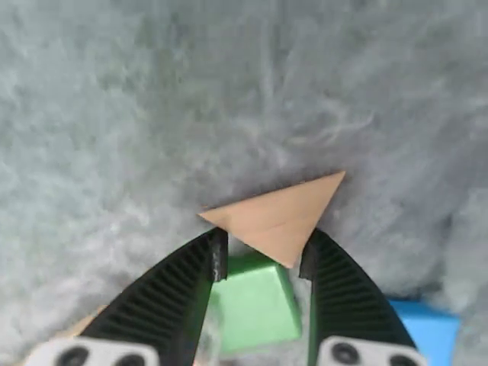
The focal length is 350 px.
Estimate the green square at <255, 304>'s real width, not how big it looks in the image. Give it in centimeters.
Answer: 2.9 centimeters
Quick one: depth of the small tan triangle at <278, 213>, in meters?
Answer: 0.110 meters
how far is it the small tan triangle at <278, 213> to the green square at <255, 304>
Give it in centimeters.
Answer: 4.1 centimeters
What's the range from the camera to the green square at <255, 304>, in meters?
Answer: 0.129 meters
